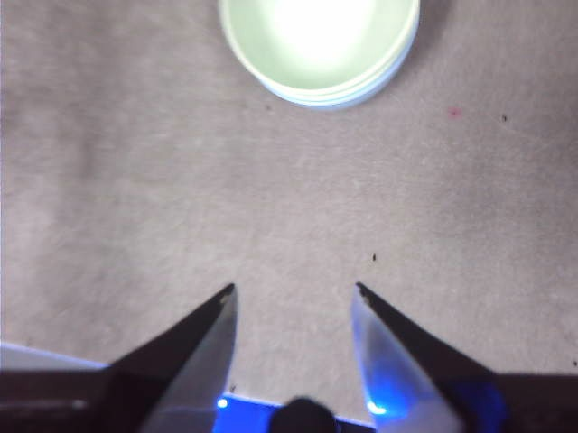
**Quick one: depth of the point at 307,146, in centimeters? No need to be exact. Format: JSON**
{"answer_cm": 36}

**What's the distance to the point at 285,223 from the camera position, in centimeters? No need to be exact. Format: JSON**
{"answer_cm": 36}

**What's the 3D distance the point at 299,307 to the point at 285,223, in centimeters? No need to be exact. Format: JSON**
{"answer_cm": 7}

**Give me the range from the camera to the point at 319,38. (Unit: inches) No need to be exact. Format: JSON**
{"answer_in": 14}

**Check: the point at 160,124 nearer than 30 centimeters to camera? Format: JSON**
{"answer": false}

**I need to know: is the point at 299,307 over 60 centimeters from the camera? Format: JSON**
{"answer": false}

